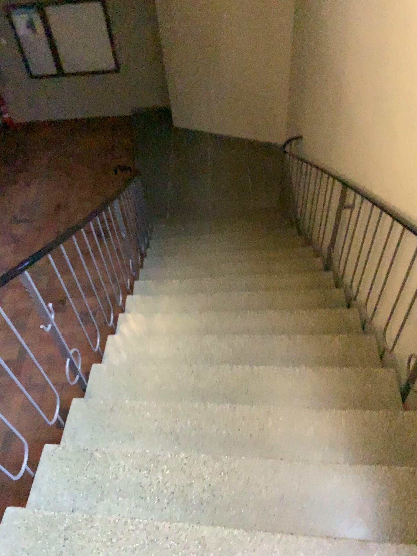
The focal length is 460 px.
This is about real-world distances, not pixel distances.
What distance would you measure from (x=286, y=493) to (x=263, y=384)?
2.25 ft

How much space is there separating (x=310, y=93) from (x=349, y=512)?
404cm

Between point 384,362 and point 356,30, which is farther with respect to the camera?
point 356,30

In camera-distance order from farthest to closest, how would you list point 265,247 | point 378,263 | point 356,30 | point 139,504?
point 265,247, point 356,30, point 378,263, point 139,504

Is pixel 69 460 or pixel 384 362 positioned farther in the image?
pixel 384 362

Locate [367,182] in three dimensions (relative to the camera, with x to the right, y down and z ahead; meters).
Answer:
(1.03, -0.58, 2.99)

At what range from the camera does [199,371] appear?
2506 millimetres

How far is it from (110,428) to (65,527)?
1.83 feet

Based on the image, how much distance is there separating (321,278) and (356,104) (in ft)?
4.20

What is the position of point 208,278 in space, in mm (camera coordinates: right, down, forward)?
(8, 48, 3818)

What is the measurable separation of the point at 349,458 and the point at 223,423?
0.55m

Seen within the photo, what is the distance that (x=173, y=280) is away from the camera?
3830mm

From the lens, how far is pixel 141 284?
379 cm

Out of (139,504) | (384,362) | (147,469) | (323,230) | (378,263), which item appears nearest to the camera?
(139,504)

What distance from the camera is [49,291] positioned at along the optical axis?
6.85ft

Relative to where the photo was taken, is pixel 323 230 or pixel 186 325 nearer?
pixel 186 325

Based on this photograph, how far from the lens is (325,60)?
393cm

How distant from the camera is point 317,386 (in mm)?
2324

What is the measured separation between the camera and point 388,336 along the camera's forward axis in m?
2.53

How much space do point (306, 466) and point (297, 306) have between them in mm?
1482

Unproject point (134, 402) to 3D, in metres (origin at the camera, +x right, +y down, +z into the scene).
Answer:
(-0.36, 0.64, 2.27)

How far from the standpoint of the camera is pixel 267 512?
166cm

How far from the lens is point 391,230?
2.54m
